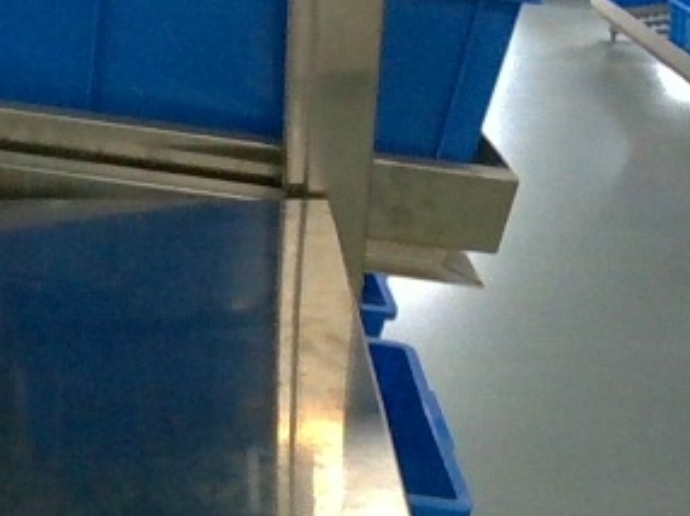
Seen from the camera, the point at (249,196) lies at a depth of 76.8 cm.
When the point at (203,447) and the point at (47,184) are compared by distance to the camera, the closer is the point at (203,447).
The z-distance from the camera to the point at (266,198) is 76.2 cm.
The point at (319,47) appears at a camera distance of 70.7 cm.
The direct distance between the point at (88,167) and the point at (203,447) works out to 36.6 cm.
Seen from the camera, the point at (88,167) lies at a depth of 75.9 cm.
